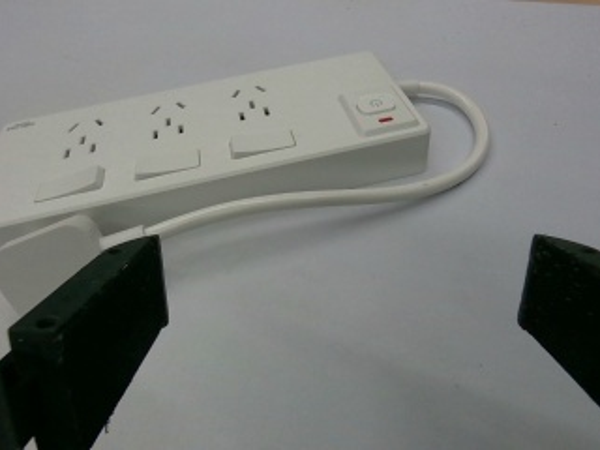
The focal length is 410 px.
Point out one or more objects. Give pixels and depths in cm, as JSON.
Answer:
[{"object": "power strip", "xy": [190, 141], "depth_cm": 19.6}]

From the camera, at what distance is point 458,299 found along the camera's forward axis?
15.4 centimetres

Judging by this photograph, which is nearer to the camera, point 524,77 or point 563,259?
point 563,259

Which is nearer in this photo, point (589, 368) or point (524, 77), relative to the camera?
point (589, 368)

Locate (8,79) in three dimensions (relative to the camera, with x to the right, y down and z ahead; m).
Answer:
(-0.228, -0.114, 0.319)

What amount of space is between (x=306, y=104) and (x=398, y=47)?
12.4cm

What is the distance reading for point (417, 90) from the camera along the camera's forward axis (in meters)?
0.239

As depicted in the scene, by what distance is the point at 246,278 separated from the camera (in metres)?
0.171

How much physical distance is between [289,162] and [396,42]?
17.3 cm

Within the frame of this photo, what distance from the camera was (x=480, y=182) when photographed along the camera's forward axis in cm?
19.3

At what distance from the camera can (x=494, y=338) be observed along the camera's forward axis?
0.467 feet

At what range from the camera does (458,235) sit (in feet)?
0.571

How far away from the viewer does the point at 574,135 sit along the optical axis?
0.208 meters

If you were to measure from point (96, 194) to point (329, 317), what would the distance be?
113 mm

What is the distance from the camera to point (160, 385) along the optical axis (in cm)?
14.4

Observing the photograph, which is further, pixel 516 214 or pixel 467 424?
pixel 516 214

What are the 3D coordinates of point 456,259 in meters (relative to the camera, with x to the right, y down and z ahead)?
(0.064, 0.014, 0.166)

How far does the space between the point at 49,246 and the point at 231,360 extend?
0.264 feet
